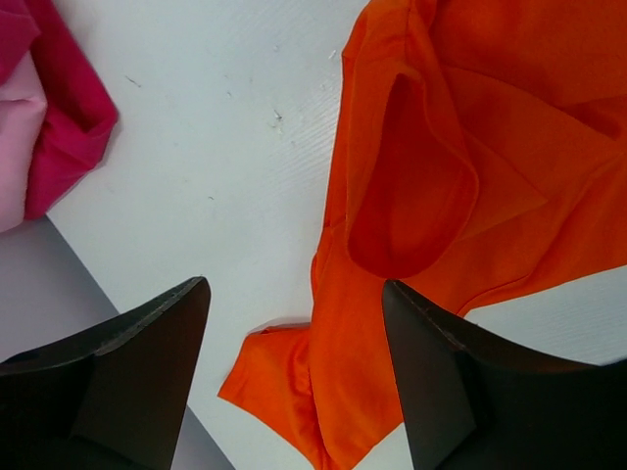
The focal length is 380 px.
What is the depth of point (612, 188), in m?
0.219
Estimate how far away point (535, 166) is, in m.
0.209
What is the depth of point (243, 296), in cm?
36.3
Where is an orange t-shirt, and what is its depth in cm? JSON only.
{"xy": [477, 185], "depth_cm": 21.9}
